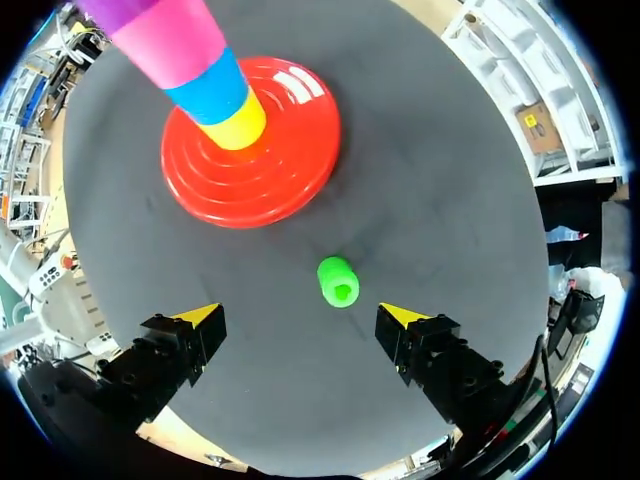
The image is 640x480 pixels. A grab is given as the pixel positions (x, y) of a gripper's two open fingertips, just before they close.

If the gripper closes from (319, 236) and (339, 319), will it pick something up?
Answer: Yes

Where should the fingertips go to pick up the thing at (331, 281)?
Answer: [[308, 287], [364, 265]]

